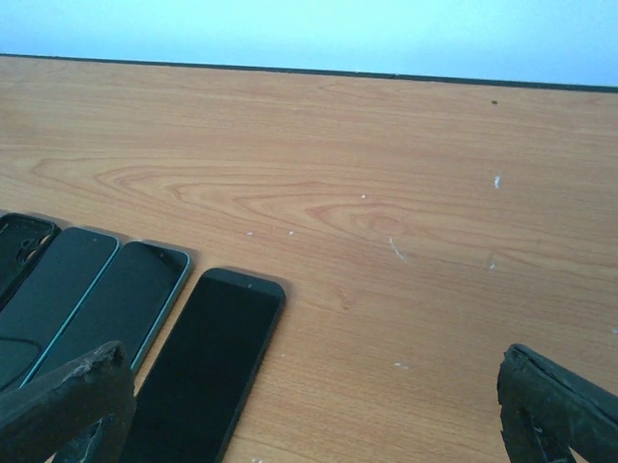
- Which object, the point at <445, 252> or the point at <89, 385>, has more distance to the camera? Format: JSON
- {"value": "point at <445, 252>"}
- Which is closest to the camera between the point at <23, 419> and the point at <171, 179>? Format: JSON
- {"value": "point at <23, 419>"}
- depth of the point at <315, 142>
In cm, please. Format: JSON
- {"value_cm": 37.1}
- is the point at <532, 316> further away than 14 centimetres from cam
Format: JSON
- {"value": true}
- Camera distance of the point at <124, 342>, in cm? Format: JSON
- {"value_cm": 26.8}
- In the actual world, the point at <23, 419> is how far from the point at <124, 342>, in cm? Format: JSON
- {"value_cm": 22.6}
